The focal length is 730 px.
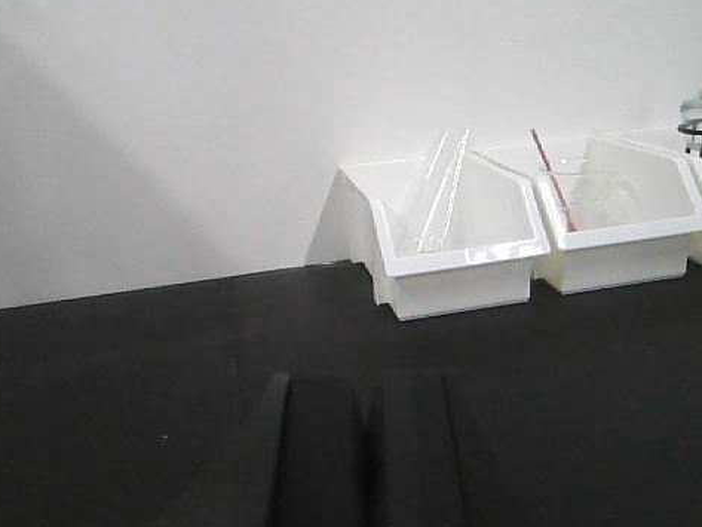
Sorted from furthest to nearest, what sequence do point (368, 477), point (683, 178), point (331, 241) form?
point (331, 241) → point (683, 178) → point (368, 477)

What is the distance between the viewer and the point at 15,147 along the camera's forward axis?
75.5cm

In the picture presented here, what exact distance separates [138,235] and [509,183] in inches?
15.80

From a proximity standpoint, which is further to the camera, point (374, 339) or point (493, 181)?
point (493, 181)

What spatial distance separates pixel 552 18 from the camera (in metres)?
0.818

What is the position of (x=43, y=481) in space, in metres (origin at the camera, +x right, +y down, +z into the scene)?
(-0.194, 0.138, 0.477)

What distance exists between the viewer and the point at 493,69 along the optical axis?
823 millimetres

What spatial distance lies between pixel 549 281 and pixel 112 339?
1.373 ft

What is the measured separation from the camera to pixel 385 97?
2.658 ft

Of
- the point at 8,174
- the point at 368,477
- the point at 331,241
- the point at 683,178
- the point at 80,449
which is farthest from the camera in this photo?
the point at 331,241

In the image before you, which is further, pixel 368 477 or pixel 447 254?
pixel 447 254

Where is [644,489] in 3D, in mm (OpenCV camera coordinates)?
(163, 125, 412)

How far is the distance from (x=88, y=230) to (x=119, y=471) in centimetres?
38.0

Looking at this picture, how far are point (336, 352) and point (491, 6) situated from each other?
1.433 ft

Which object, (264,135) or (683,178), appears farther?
(264,135)

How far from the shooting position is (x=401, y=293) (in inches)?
25.70

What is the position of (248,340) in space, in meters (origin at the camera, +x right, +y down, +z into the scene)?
(-0.091, 0.069, 0.659)

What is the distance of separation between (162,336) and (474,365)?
29.3 cm

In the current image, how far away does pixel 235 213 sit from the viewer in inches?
32.20

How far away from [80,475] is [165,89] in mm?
428

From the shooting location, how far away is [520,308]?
0.666 metres

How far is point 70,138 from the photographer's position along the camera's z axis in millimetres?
763

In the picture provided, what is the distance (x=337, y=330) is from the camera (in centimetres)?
65.9
